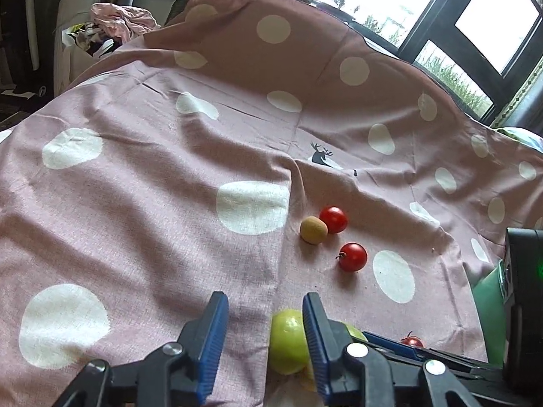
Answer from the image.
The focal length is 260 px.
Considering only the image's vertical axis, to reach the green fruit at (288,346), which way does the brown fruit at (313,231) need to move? down
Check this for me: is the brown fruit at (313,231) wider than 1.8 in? no
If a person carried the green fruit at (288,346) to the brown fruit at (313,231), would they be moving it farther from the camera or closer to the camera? farther
